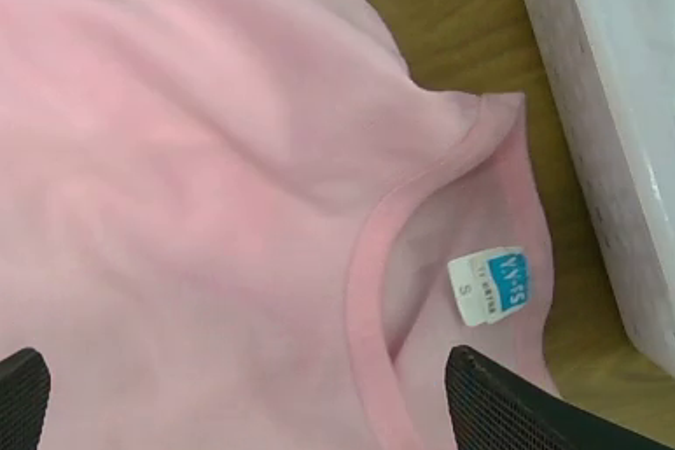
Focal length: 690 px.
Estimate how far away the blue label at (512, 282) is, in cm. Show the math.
Physical size ≈ 1.9 cm
Endpoints: (504, 256), (520, 305)
Apparent size = √((520 − 504)² + (305 − 256)²) = 52 px
Depth = focal length × physical size ÷ apparent size = 690 × 1.9 ÷ 52 = 25.2 cm
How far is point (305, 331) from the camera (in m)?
0.261
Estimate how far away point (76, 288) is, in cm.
25.7
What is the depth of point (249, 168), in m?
0.262
